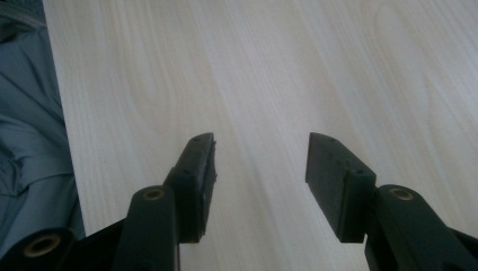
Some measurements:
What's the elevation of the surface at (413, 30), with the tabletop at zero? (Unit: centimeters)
0.0 cm
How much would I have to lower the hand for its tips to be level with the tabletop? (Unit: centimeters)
5.5 cm
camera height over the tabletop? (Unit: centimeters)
16.5 cm
